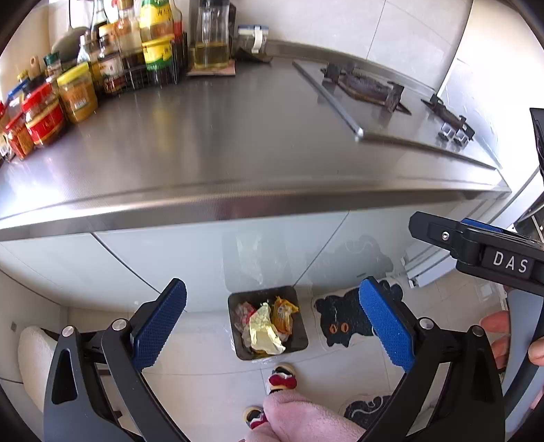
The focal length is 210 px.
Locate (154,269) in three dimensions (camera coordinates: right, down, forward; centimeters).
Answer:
(-22.3, 9.2, 35.2)

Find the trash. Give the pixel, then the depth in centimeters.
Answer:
(265, 327), 49.9 centimeters

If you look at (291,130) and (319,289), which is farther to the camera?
(319,289)

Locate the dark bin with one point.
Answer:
[301,337]

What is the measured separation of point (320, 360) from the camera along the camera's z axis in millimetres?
790

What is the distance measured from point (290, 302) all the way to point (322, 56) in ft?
2.626

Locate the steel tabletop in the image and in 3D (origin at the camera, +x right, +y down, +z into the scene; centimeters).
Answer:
(212, 142), at (-7.0, -9.2, 23.0)

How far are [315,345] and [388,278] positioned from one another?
1.852 ft

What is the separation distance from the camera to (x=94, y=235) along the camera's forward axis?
227mm

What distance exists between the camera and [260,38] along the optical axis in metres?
0.385

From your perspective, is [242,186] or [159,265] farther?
[159,265]

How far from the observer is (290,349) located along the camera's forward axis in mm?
513

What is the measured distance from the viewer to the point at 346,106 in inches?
12.60

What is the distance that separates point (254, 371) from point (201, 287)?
54.5 cm

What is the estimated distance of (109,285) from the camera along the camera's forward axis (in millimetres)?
412

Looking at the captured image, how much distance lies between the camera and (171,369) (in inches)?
26.90

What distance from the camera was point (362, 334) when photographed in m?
0.865

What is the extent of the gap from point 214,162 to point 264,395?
3.056 ft

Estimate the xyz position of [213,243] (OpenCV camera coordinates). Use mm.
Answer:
(-86, 34, 303)

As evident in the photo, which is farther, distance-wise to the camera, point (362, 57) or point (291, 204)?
point (362, 57)
